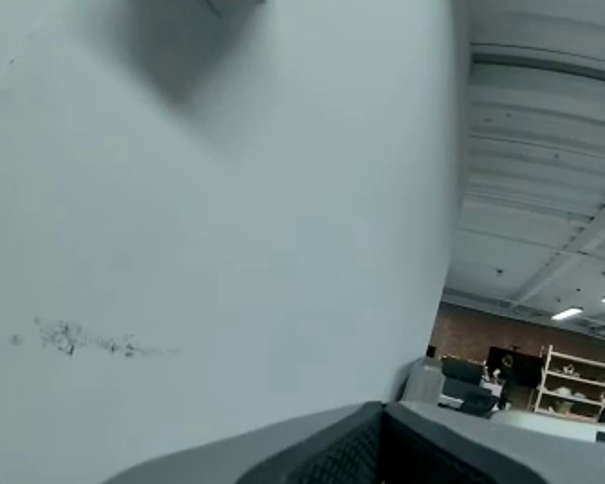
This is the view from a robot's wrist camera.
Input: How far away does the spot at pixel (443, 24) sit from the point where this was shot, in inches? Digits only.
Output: 24.0
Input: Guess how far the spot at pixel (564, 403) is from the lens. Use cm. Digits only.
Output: 323.8
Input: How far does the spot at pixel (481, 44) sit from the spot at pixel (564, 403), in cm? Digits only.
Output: 650.1
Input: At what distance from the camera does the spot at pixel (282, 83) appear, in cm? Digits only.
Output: 24.2
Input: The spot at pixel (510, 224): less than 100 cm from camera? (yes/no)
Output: no
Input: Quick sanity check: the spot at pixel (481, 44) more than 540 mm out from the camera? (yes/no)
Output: yes
